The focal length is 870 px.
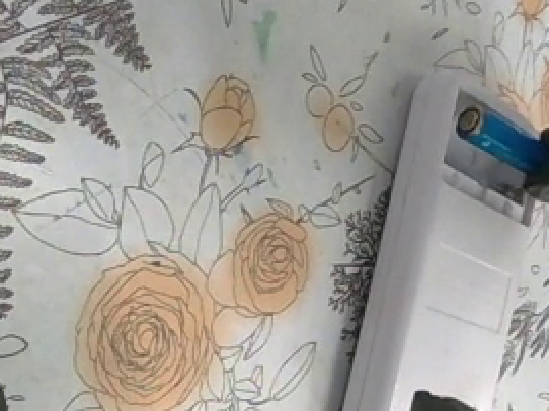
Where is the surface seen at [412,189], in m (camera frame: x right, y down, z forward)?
(0.037, -0.004, 0.245)

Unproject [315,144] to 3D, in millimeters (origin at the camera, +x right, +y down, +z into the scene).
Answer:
(10, -15, 235)

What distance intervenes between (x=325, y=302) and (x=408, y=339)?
24 mm

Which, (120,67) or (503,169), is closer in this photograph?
(120,67)

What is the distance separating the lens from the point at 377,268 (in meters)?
0.25

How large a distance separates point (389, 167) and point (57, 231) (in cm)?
10.9

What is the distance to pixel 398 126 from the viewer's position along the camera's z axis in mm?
258

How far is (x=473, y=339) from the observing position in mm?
256

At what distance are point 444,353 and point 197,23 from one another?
114mm

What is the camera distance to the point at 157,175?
20.0 cm

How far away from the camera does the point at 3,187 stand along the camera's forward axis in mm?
174

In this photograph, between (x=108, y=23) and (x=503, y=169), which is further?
(x=503, y=169)

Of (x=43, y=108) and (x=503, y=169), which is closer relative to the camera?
(x=43, y=108)

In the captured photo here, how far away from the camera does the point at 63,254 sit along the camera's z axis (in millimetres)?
184

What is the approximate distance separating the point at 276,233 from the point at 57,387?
0.234 feet

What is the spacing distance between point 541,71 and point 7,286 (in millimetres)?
207

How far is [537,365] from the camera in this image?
1.036ft

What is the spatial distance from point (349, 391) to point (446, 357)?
30 millimetres

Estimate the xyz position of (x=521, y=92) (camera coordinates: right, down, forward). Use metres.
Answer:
(0.081, -0.037, 0.300)

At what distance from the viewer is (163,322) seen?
202 mm

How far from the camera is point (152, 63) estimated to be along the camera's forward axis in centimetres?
19.9
